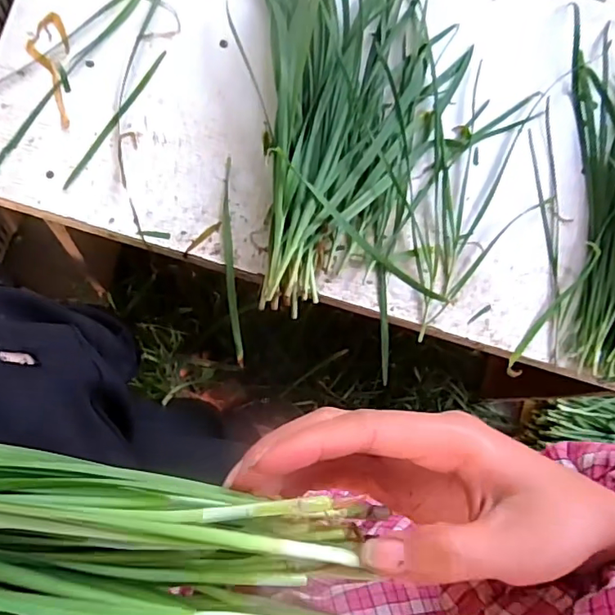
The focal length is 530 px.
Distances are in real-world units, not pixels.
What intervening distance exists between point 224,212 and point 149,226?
0.066 meters

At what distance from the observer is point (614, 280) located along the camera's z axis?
19.73 inches

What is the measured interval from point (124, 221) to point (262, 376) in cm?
28.7

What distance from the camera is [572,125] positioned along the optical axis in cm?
55.6

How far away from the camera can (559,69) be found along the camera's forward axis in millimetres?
562

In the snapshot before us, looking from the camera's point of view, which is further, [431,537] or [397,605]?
[397,605]

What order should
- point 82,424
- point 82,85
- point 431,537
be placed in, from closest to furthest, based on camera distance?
point 431,537 < point 82,424 < point 82,85

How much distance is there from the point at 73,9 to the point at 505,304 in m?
0.459

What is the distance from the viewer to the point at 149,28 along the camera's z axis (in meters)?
0.497

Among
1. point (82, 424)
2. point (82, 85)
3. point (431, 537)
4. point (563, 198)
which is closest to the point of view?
point (431, 537)

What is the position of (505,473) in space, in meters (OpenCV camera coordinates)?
(0.064, 0.055, 0.168)

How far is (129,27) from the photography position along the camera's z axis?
1.620 ft

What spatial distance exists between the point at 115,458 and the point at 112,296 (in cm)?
47.4

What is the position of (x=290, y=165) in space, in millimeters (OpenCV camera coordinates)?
(-16, -111, 453)

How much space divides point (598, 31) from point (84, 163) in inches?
20.04

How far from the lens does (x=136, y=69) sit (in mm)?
486

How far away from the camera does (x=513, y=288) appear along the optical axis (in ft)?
1.661

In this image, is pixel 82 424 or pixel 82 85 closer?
pixel 82 424

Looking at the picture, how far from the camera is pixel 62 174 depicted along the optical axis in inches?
17.82

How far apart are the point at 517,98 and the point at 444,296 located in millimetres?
209

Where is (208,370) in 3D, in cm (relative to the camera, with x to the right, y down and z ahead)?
(-12.3, 8.1, 63.1)

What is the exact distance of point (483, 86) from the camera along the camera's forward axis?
54.5 centimetres

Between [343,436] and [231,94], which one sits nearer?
[343,436]
